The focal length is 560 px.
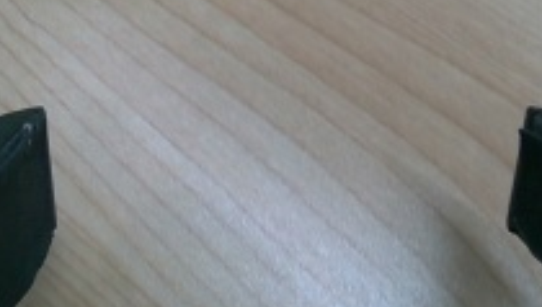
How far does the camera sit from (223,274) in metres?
0.111

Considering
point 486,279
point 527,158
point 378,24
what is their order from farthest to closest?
point 378,24, point 486,279, point 527,158

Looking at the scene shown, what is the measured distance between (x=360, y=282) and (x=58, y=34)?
0.299 ft

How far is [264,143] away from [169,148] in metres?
0.021

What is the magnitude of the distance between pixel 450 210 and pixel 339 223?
0.023m

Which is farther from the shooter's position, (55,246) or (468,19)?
(468,19)

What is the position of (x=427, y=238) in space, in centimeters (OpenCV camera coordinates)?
(3.1, 1.7, 11.6)

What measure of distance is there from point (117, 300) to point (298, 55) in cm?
6.8

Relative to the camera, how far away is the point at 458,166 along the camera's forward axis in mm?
123

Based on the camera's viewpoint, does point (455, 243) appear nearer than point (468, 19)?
Yes

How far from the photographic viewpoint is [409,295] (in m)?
0.111

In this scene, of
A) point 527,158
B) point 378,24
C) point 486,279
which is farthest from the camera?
point 378,24

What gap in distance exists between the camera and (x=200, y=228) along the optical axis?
0.115 meters

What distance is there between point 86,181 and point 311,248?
0.160ft

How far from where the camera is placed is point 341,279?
0.112 meters

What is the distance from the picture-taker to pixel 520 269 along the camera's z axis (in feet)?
0.374

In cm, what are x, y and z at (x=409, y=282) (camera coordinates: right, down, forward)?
(2.6, 2.4, 11.2)

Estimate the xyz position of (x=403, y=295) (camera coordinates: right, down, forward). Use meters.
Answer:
(0.025, 0.027, 0.111)

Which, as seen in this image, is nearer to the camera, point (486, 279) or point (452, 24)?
point (486, 279)

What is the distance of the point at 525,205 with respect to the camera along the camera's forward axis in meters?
0.094

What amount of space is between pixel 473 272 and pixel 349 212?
2.6cm

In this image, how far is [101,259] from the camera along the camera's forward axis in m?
0.111

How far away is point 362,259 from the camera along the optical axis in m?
0.114
